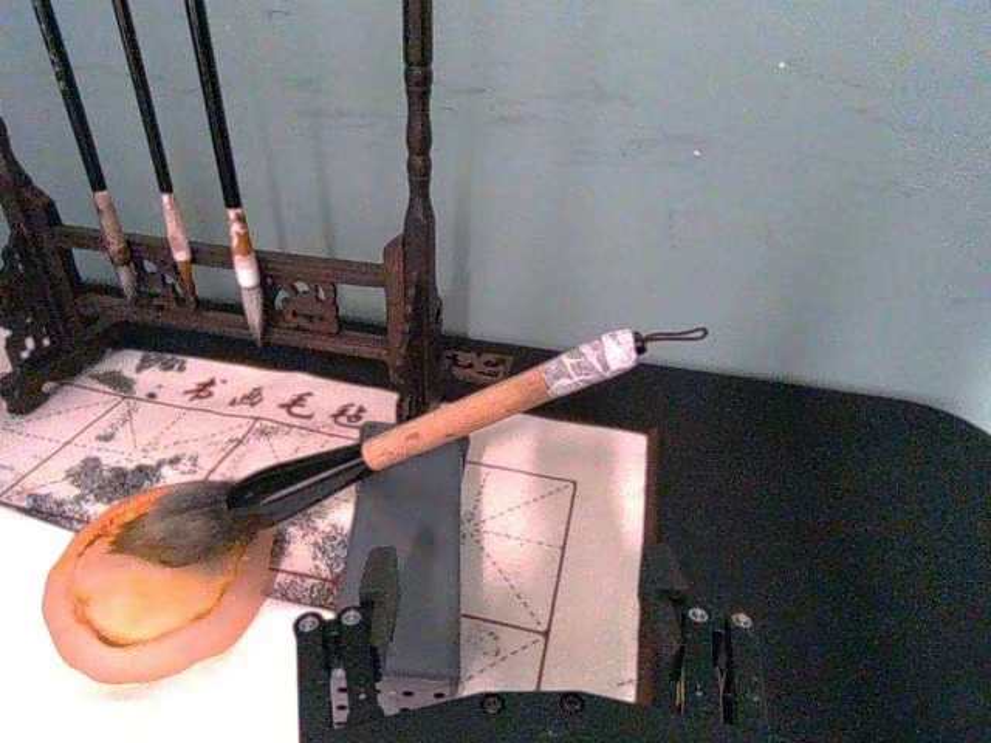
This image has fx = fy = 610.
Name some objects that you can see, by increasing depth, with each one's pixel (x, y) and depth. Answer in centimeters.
1. orange stone ink dish: [113, 618], 24.9 cm
2. wooden handle calligraphy brush: [188, 525], 26.6 cm
3. calligraphy practice cloth: [553, 513], 32.7 cm
4. wooden handle calligraphy brush: [245, 263], 33.2 cm
5. wooden handle calligraphy brush: [118, 248], 34.7 cm
6. dark wooden brush stand: [59, 322], 39.4 cm

